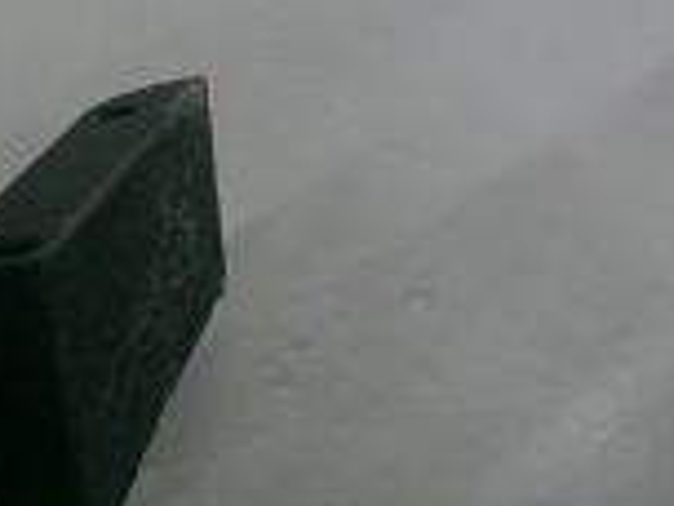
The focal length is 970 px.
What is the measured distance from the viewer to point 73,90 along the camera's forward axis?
13.0cm

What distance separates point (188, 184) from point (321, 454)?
38 mm

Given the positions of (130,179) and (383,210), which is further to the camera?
(383,210)

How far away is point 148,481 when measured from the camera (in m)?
0.12

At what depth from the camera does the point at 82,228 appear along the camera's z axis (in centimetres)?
7.9

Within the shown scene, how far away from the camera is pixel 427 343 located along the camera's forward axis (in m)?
0.12

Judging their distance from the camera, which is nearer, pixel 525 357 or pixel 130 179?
pixel 130 179

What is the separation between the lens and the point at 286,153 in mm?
127

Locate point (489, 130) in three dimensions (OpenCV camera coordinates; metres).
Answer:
(0.021, -0.016, 0.127)

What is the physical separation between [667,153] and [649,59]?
0.01 meters

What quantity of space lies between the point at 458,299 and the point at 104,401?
0.05 metres

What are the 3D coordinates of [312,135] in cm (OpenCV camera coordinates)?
(-0.3, -1.6, 12.8)

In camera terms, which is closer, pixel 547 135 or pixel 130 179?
pixel 130 179

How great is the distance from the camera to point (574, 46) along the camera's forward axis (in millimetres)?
130

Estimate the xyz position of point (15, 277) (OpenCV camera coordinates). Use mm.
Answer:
(-23, 2, 74)

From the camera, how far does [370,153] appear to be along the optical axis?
12.7cm

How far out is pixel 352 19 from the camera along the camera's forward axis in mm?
132

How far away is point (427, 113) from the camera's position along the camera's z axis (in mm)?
128

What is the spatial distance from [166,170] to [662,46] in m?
0.07

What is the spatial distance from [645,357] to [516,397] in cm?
1.7

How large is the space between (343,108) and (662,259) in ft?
0.15
